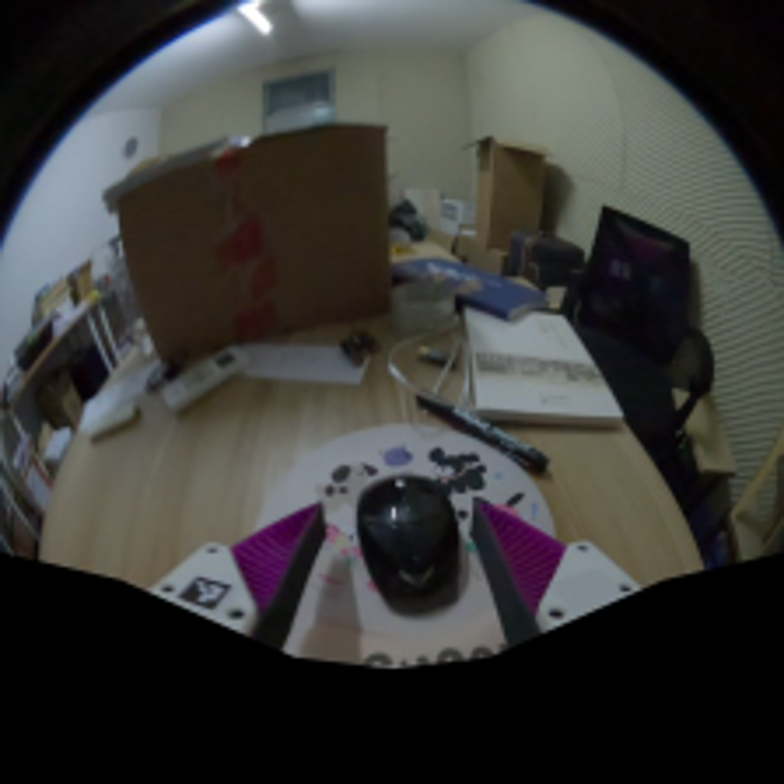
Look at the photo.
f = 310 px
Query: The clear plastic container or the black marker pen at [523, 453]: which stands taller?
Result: the clear plastic container
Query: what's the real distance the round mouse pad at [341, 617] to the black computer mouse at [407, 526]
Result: about 8.4 cm
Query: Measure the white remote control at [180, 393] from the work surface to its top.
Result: about 1.8 cm
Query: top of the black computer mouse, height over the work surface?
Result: about 6.0 cm
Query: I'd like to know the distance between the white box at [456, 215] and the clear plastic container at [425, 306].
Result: about 304.3 cm
